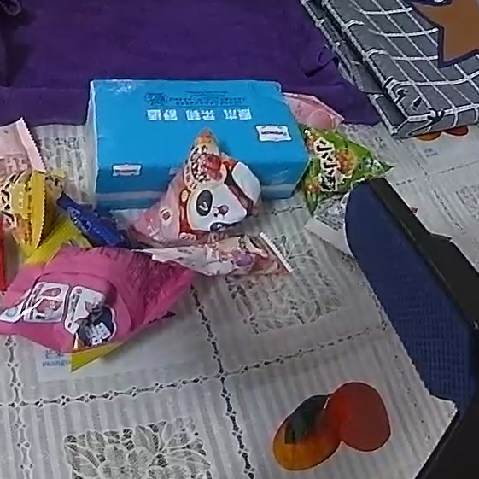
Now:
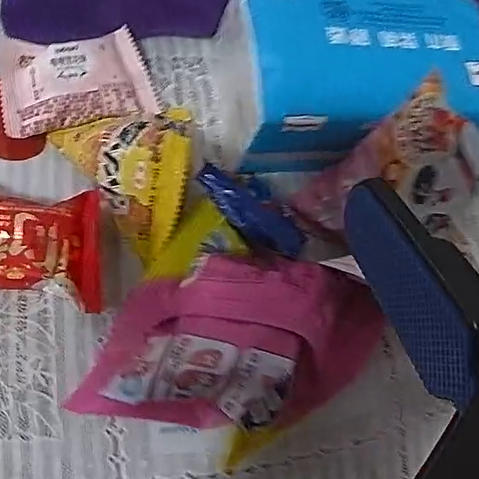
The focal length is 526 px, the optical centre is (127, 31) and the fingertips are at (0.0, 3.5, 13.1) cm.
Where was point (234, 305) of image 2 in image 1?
[71, 265]
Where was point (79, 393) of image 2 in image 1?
out of view
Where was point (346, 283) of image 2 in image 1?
[149, 260]
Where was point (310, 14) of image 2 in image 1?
[137, 102]
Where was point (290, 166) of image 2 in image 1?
[133, 204]
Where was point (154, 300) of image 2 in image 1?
[31, 273]
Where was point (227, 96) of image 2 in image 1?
[89, 161]
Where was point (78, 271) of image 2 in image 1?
out of view
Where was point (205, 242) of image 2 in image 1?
[64, 243]
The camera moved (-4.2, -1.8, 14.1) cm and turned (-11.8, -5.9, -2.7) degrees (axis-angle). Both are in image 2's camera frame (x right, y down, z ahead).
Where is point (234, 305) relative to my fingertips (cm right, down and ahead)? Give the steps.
In image 1: (71, 265)
Lens distortion: noticeable, but triangulation still works here
Corrected for the turn = (71, 265) rotated by (11.8, 5.9, 2.7) degrees = (120, 142)
Disparity in y = 142 - 305 = -163 px
Pixels from centre = 142 - 31 = 111 px
Depth = (focal length * move down - pixels from centre * move ahead) / disparity = (526 * (-1.8) - 111 * 14.1) / (-163) = (-946.8 - 1565.1) / (-163) = -2511.9 / (-163) = 15.4 cm
Right of the camera: about 3.6 cm
Down from the camera: about 9.0 cm
From the fingertips = (right, down, depth) - fingertips = (3.6, 9.0, 15.4) - (0.0, 3.5, 13.1) = (3.6, 5.5, 2.3) cm
Would closing now pinch that exact spot? no
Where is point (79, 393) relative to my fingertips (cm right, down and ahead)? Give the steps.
In image 1: out of view, so can't triangulate
Depth by eye: about 14.6 cm
Right of the camera: about -1.6 cm
Down from the camera: about 12.2 cm
From the fingertips = (right, down, depth) - fingertips = (-1.6, 12.2, 14.6) - (0.0, 3.5, 13.1) = (-1.6, 8.7, 1.5) cm
Would closing now pinch that exact spot? no
